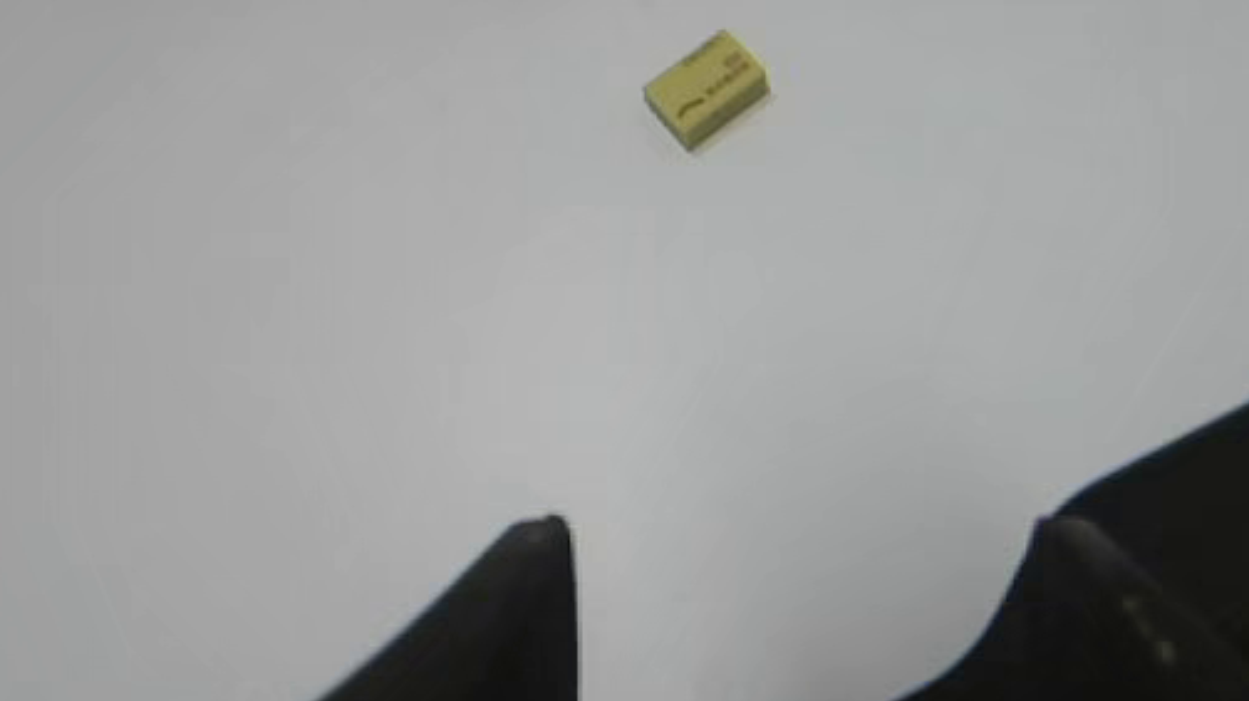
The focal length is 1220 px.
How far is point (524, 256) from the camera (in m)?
0.35
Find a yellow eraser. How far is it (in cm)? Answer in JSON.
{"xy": [719, 78], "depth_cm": 35.8}
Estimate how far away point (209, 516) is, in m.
0.33
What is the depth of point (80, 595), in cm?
32.2
